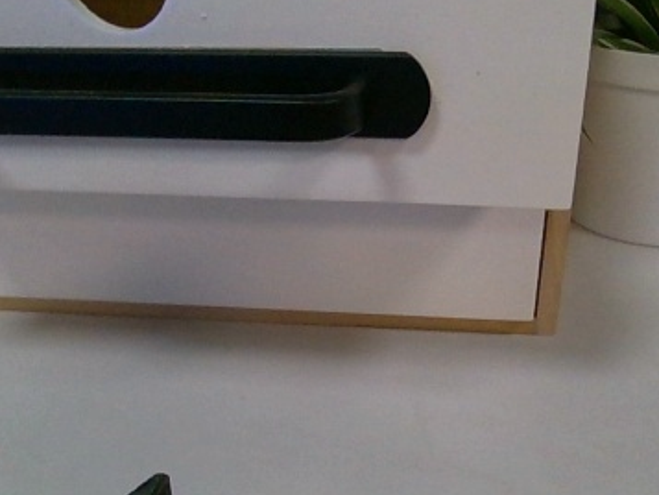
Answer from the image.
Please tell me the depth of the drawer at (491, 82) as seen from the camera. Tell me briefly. Looking through the camera, the drawer at (491, 82) is about 25.5 cm away.
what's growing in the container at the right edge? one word plant
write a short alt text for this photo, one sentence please a close-up of a white drawer unit with a black handle and wood edges, next to a potted plant on a white surface.
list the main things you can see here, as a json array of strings ["white drawer unit", "black handle", "white pot", "green plant", "white surface", "dark tip at the bottom edge"]
